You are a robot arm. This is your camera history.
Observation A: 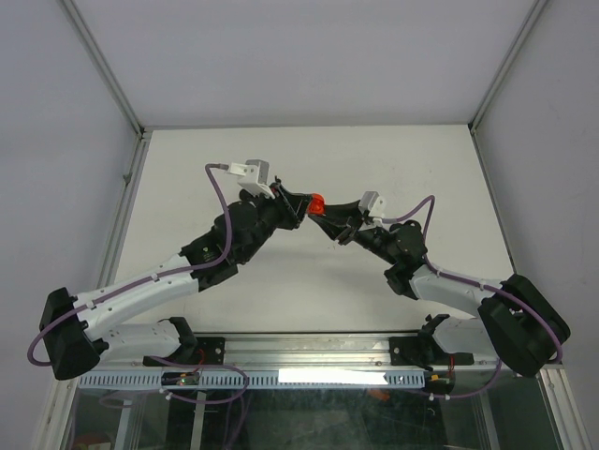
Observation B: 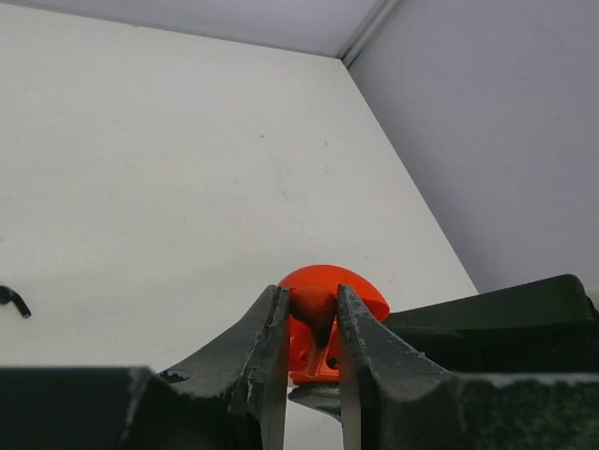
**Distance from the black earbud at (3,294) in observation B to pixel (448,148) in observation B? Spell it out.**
sixty-six centimetres

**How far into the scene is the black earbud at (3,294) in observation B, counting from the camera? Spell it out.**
thirty-four centimetres

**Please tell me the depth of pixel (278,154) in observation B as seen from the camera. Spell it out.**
sixty-one centimetres

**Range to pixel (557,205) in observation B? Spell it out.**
sixty-three centimetres

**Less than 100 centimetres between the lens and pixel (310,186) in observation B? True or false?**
true

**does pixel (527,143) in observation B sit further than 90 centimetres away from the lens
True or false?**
false

